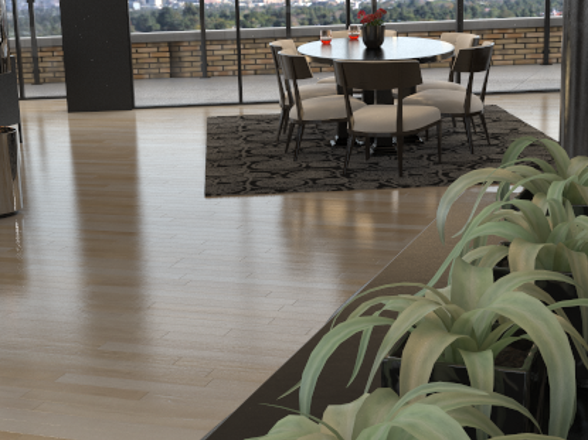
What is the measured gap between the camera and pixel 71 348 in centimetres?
519

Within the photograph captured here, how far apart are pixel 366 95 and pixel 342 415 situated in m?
9.34

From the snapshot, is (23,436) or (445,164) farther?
(445,164)

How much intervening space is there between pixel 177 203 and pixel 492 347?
6865mm

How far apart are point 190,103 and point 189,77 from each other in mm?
272

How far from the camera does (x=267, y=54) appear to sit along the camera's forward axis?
1270 centimetres

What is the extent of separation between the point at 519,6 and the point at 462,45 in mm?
2571

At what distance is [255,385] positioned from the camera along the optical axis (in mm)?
4706

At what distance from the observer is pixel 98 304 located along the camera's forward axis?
19.1 feet

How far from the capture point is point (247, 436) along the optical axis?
1462mm

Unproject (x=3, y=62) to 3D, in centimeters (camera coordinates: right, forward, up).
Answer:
(-178, 762, 96)

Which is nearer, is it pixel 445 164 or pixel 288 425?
pixel 288 425

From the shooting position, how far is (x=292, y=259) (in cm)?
656

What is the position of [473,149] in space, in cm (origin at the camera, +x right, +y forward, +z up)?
(136, 961, 53)

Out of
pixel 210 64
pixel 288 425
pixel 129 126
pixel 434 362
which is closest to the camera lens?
pixel 288 425

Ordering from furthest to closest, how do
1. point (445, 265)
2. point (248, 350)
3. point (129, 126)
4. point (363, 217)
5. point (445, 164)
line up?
point (129, 126) → point (445, 164) → point (363, 217) → point (248, 350) → point (445, 265)

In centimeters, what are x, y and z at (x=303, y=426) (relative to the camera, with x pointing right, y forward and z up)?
(1, 104, -17)

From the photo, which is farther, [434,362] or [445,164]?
[445,164]

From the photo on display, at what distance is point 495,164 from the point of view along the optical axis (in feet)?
29.3

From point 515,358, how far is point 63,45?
11.6 m

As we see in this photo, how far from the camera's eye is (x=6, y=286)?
6.19 meters

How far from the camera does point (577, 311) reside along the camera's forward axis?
1.59m

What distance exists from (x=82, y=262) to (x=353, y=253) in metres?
1.44
